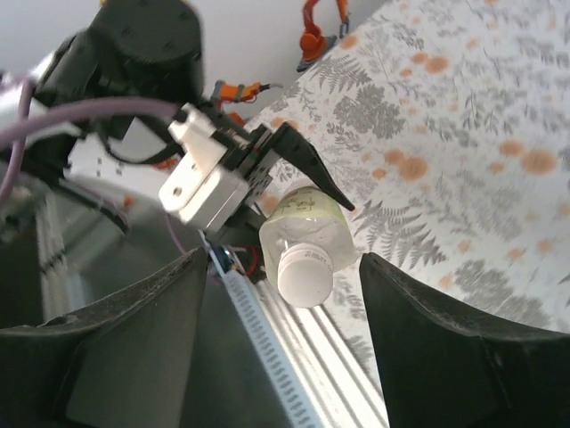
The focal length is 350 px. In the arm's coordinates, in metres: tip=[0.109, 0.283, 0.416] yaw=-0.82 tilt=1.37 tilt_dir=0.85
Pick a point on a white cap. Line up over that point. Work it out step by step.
White cap: at (305, 265)
Going straight down, the gripper lands at: (318, 283)
Error right in the picture ≈ -0.005 m
Error up in the picture ≈ 0.008 m
Picture right, in the arm's axes = (cos(yaw), sin(yaw)) = (cos(-0.82), sin(-0.82)) = (0.682, -0.731)
Picture up, in the arm's axes = (-sin(yaw), cos(yaw)) = (0.731, 0.682)
Move = error right × picture right + error up × picture up = -0.005 × (0.682, -0.731) + 0.008 × (0.731, 0.682) = (0.002, 0.009) m
Target = tip + move = (0.109, 0.283) + (0.002, 0.009) = (0.111, 0.292) m
Distance to move = √(0.002² + 0.009²) = 0.009 m
Lined up already (within 0.02 m)? 0.009 < 0.02, so yes
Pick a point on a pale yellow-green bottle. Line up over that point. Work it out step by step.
Pale yellow-green bottle: at (301, 236)
Going straight down, the gripper lands at: (318, 283)
Error right in the picture ≈ -0.018 m
Error up in the picture ≈ 0.037 m
Picture right, in the arm's axes = (cos(yaw), sin(yaw)) = (cos(-0.82), sin(-0.82)) = (0.682, -0.731)
Picture up, in the arm's axes = (-sin(yaw), cos(yaw)) = (0.731, 0.682)
Move = error right × picture right + error up × picture up = -0.018 × (0.682, -0.731) + 0.037 × (0.731, 0.682) = (0.015, 0.038) m
Target = tip + move = (0.109, 0.283) + (0.015, 0.038) = (0.124, 0.321) m
Distance to move = √(0.015² + 0.038²) = 0.041 m
Lined up already (within 0.02 m)? 0.041 ≥ 0.02, so no
